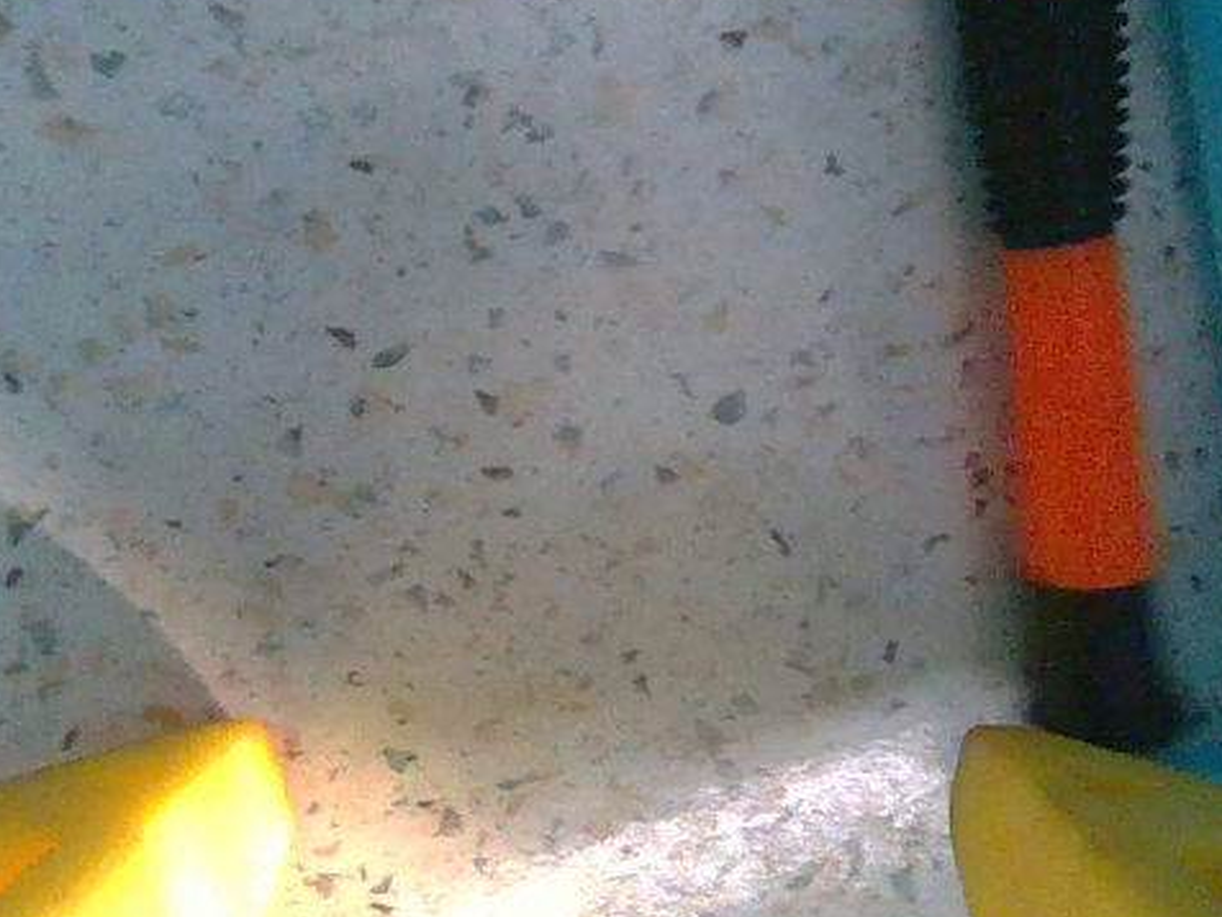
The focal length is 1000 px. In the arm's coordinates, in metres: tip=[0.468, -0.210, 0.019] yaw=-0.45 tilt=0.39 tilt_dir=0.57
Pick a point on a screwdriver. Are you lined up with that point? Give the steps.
Screwdriver: pixel (1071, 312)
Spot straight below the gripper: (597, 752)
Error right in the image ≈ 0.044 m
Error up in the image ≈ 0.043 m
Image right, in the arm's axes = (cos(yaw), sin(yaw)) = (cos(-0.45), sin(-0.45)) = (0.900, -0.435)
Image up, in the arm's axes = (-sin(yaw), cos(yaw)) = (0.435, 0.900)
Move = error right · image right + error up · image up = 0.044 · (0.900, -0.435) + 0.043 · (0.435, 0.900) = (0.058, 0.020) m
Goal = tip + move = (0.468, -0.210) + (0.058, 0.020) = (0.526, -0.190) m
Length of the move = √(0.058² + 0.020²) = 0.061 m
Lined up (within 0.02 m)? 0.061 ≥ 0.02, so no
